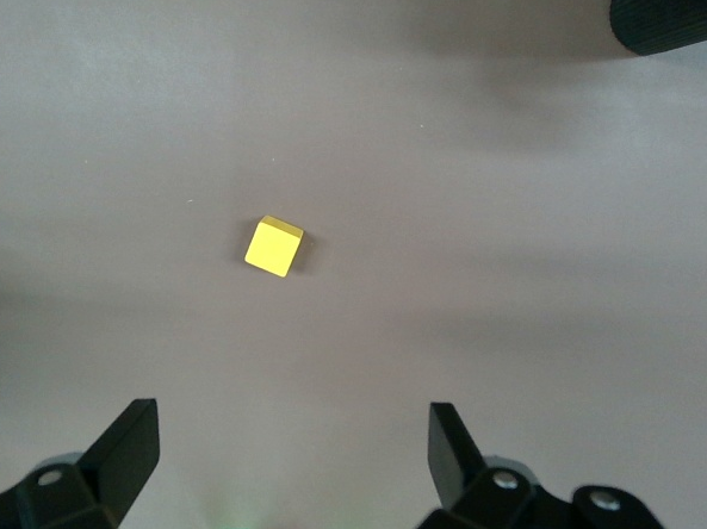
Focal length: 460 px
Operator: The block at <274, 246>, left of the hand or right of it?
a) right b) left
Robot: b
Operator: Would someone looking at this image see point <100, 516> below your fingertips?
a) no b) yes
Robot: b
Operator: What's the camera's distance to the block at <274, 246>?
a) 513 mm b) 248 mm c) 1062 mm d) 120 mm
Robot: a
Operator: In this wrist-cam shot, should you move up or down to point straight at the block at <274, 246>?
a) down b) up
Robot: b
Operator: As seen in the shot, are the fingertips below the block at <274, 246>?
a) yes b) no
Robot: a
